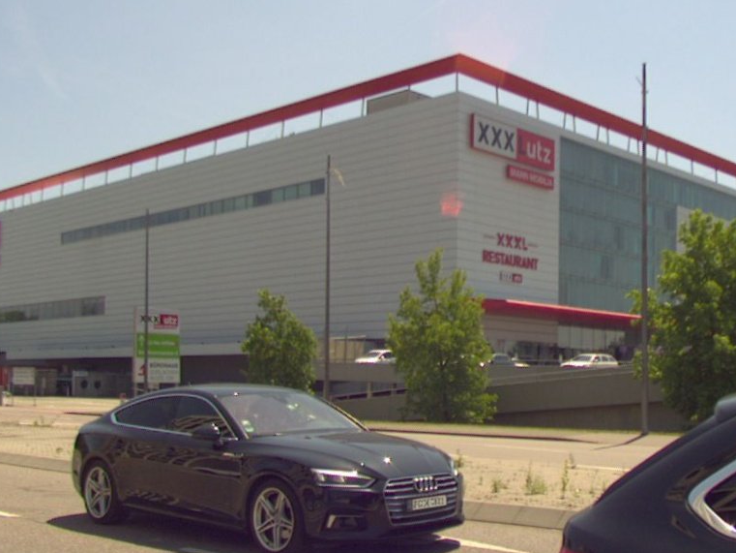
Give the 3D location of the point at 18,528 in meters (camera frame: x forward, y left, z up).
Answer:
(9.62, 3.47, -2.44)

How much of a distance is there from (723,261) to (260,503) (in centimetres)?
3051

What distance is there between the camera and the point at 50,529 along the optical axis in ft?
31.5

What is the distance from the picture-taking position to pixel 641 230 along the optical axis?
30.5 metres

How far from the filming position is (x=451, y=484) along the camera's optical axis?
7869mm

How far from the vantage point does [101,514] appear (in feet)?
31.5

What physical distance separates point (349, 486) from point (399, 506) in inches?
16.9

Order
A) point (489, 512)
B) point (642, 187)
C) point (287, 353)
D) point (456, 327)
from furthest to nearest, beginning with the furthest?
point (287, 353)
point (456, 327)
point (642, 187)
point (489, 512)

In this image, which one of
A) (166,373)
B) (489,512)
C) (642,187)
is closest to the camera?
(489,512)

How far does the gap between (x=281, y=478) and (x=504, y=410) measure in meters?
36.9

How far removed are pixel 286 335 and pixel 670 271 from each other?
22350 millimetres

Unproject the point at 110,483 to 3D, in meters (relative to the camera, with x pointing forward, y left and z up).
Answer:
(9.52, 2.53, -1.99)

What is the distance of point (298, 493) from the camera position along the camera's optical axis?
297 inches

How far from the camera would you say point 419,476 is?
759 centimetres

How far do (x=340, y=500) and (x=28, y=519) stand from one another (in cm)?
439

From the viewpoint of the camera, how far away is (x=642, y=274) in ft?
99.5

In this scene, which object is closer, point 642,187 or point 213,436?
point 213,436

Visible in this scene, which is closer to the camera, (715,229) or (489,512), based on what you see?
(489,512)

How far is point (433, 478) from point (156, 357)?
165ft

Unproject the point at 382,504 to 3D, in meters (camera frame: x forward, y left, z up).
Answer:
(7.45, -0.12, -1.73)

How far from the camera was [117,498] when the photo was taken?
9.52 metres

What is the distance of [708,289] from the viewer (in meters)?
31.9

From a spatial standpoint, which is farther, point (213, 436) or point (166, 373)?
point (166, 373)
